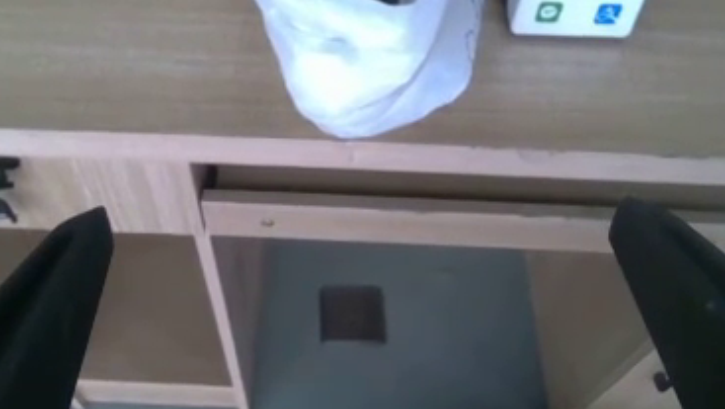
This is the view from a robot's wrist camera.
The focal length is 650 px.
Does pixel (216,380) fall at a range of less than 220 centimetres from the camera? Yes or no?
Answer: Yes
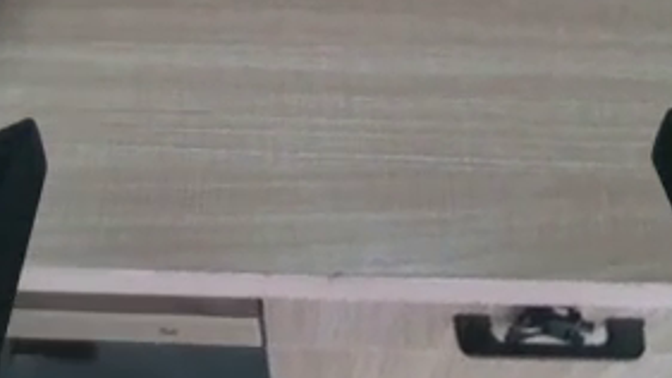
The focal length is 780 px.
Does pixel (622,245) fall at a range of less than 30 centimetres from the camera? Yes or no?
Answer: No
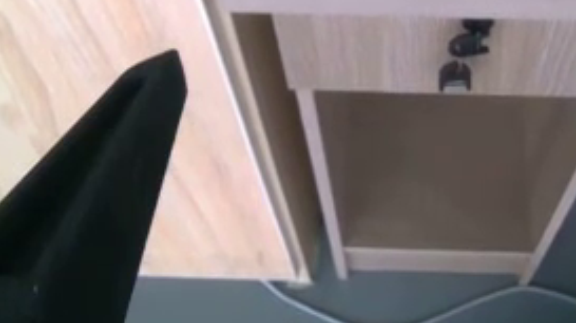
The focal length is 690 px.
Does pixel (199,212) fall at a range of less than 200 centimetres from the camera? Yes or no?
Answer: Yes
